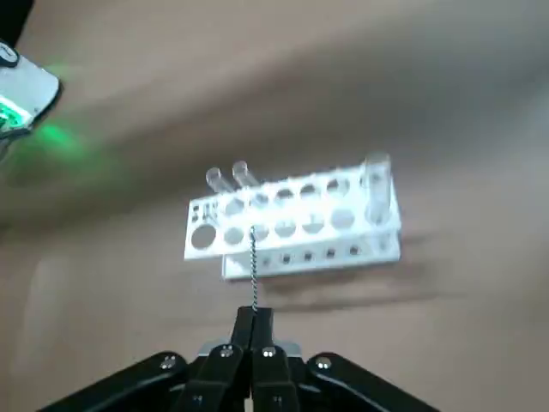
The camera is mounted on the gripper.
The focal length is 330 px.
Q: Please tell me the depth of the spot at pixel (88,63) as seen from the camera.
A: Estimated at 80.5 centimetres.
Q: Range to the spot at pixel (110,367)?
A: I'd estimate 44.0 centimetres.
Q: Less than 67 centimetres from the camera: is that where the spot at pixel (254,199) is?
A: yes
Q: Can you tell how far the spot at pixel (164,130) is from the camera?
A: Depth: 60.4 centimetres.
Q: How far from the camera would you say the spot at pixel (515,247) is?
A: Somewhere near 34.1 centimetres.
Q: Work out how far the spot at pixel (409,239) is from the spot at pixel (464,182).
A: I'd say 9.4 centimetres.
